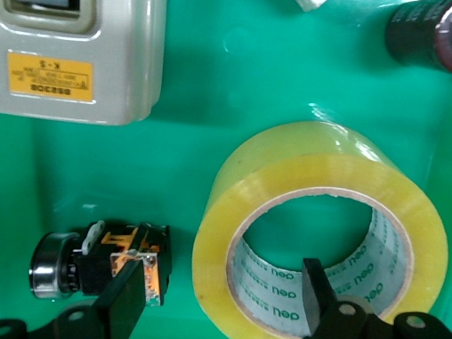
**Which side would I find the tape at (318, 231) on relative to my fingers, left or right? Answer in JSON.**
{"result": "right"}

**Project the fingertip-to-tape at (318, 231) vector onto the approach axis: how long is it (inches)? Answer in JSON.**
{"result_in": 1.4}

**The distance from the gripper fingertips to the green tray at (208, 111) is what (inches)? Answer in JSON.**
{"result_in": 3.1}

